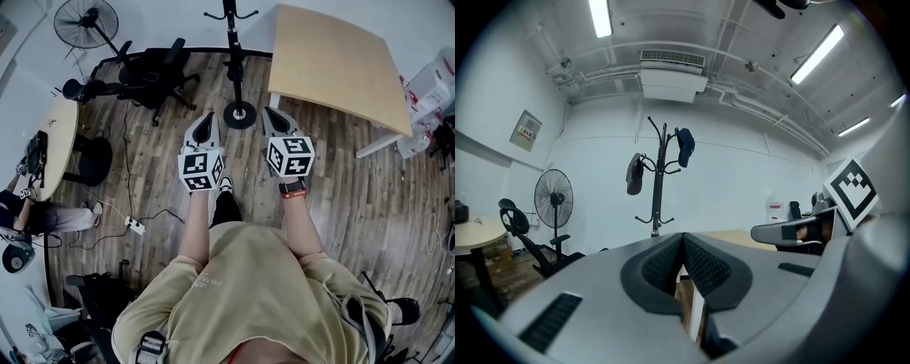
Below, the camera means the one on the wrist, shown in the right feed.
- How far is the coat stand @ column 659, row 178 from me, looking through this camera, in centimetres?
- It's about 70.2cm away.
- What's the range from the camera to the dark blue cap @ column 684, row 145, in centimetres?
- 68.5cm or so.
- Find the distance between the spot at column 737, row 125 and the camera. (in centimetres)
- I'd say 202.3cm.
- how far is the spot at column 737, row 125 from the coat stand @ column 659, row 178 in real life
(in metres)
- roughly 2.212m
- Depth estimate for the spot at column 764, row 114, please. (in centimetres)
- It's roughly 170.9cm from the lens.
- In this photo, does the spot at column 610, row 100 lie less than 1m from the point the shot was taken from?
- Nope.
